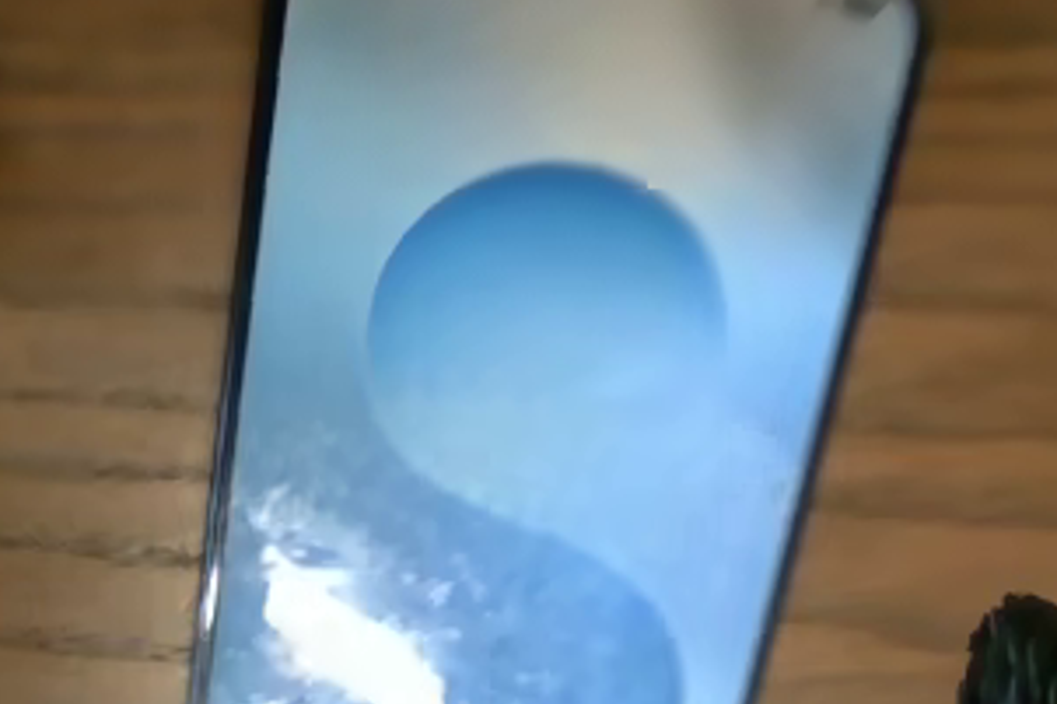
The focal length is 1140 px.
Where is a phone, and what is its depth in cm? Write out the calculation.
Pixel: (582, 117)
Endpoints: (224, 381), (809, 465)
Apparent size = √((809 − 224)² + (465 − 381)²) = 591 px
Real size ≈ 7.7 cm
Depth = focal length × real size ÷ apparent size = 1140 × 7.7 ÷ 591 = 14.9 cm
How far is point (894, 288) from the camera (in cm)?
14.7
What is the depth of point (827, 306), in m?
0.145
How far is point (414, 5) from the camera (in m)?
0.131
